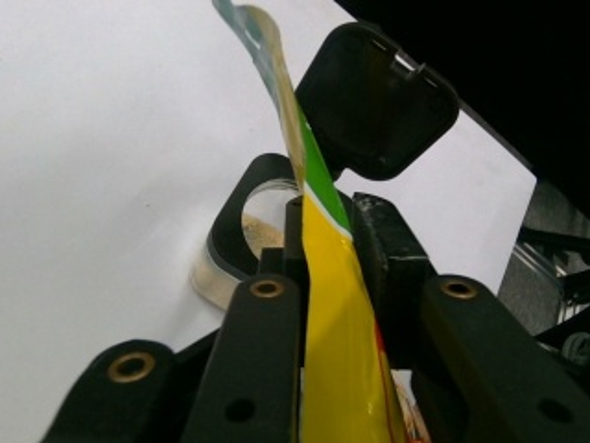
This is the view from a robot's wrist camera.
[INFO] farthest of the spot at column 157, row 159 and the spot at column 100, row 327: The spot at column 157, row 159.
[INFO] farthest of the spot at column 347, row 107 and the spot at column 572, row 253: The spot at column 572, row 253.
[INFO] farthest of the spot at column 144, row 191 and the spot at column 544, row 425: The spot at column 144, row 191.
[INFO] distance from camera to the spot at column 45, row 74: 28.0 cm.
[INFO] range the spot at column 544, row 425 to the spot at column 157, row 159: 28.2 cm.
